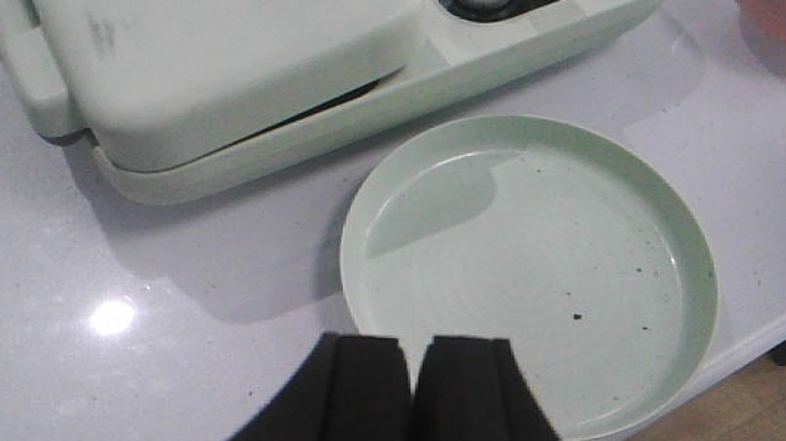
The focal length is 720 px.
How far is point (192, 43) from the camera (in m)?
0.317
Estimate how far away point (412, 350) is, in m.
0.342
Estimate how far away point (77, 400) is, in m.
0.327
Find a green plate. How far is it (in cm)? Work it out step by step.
Position in the image: (521, 228)
Endpoints: (360, 190), (709, 342)
Apparent size = sqrt((709 - 360)^2 + (342 - 190)^2) = 381 px
Real size ≈ 18.3 cm
Depth = focal length * real size / apparent size = 720 * 18.3 / 381 = 34.6 cm
